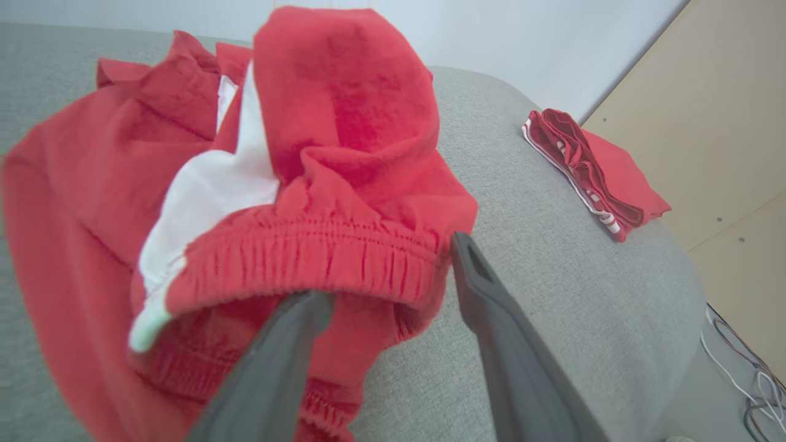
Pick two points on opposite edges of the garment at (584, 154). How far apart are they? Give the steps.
Physical span: about 16.1 cm
Edge pixels: (545, 110), (645, 223)
Apparent span = sqrt((645 - 545)^2 + (223 - 110)^2) = 151 px
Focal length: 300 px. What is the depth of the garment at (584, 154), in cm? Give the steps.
Distance from the camera = focal length * physical span / apparent span = 300 * 16.1 / 151 = 32.0 cm
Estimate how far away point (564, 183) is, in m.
0.328
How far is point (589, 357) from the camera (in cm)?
20.6
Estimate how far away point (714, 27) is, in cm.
79.2
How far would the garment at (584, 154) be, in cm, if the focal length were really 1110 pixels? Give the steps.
Distance from the camera = focal length * physical span / apparent span = 1110 * 16.1 / 151 = 118.4 cm
